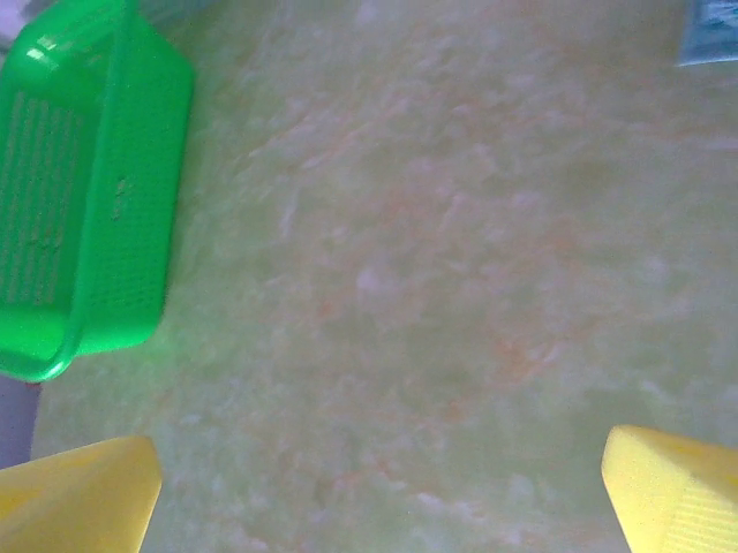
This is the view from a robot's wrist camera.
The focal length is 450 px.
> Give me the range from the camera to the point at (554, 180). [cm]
26.5 cm
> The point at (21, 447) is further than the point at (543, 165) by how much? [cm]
33.3 cm
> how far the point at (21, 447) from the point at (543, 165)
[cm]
73.2 cm
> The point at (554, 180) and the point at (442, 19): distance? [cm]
15.3 cm
